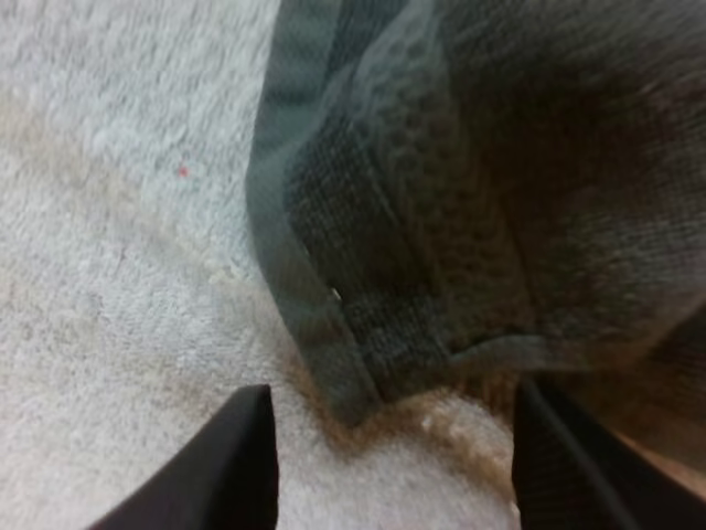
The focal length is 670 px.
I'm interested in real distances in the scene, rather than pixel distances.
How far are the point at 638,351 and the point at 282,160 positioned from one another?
0.099 meters

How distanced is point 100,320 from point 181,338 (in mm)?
26

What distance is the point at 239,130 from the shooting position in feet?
0.656

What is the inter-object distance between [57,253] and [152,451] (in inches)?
2.70

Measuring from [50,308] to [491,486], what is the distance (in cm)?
14.6

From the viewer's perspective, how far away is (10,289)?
0.216m

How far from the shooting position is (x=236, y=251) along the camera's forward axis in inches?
7.94

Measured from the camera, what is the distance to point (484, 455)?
20.0 centimetres

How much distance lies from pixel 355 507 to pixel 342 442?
0.80 inches

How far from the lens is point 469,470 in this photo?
0.200m

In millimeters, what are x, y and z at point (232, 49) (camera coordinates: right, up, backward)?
(-38, 67, -201)

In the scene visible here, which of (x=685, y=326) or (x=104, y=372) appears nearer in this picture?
(x=685, y=326)

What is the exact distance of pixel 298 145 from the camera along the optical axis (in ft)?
0.570

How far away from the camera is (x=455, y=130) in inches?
6.19

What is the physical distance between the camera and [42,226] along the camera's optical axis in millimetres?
209

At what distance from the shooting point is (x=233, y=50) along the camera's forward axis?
20.1 cm

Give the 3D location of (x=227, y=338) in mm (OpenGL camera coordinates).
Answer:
(-41, -19, -204)

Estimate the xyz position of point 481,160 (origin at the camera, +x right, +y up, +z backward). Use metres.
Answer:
(0.028, 0.027, -0.158)

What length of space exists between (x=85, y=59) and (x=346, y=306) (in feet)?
0.371
